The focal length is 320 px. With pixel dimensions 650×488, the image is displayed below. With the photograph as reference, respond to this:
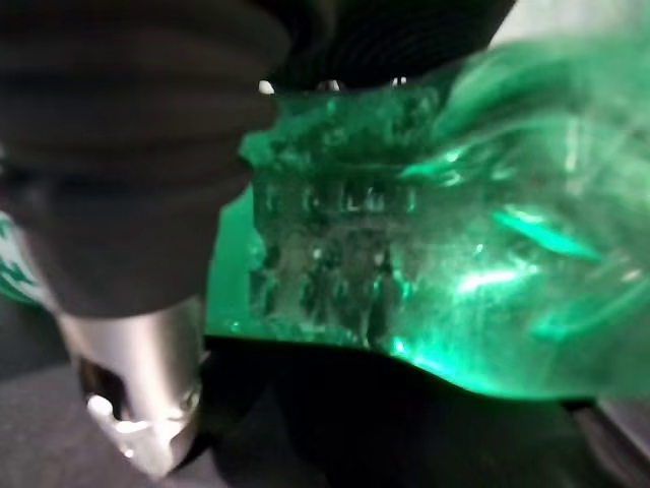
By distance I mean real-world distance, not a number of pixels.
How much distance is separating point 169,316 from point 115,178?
0.137 ft

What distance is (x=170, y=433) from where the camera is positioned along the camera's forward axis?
0.114m

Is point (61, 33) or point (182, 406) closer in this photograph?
point (61, 33)

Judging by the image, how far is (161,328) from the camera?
0.091 metres

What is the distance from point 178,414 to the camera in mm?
111

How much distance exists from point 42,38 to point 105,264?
0.161 ft

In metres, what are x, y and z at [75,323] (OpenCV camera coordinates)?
(-0.062, 0.017, 0.086)

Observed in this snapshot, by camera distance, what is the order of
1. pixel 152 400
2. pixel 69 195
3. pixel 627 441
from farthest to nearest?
pixel 627 441 → pixel 152 400 → pixel 69 195

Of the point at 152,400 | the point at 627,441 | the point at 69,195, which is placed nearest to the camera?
the point at 69,195

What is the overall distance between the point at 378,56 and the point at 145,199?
0.151 m

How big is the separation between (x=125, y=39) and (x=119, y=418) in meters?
0.108

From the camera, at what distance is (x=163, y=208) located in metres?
0.072

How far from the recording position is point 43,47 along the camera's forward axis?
67 mm

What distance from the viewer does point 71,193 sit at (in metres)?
0.062

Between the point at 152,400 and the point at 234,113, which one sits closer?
the point at 234,113

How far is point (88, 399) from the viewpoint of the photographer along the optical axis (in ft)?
0.334

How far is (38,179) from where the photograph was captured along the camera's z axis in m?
0.062

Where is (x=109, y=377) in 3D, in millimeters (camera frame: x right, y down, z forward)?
(-59, 35, 95)

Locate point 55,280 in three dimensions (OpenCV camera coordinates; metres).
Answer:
(-0.060, 0.005, 0.076)

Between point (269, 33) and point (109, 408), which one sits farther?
point (109, 408)

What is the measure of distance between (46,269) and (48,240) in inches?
0.47

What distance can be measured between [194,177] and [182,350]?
0.055 metres

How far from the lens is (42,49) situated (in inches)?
2.64
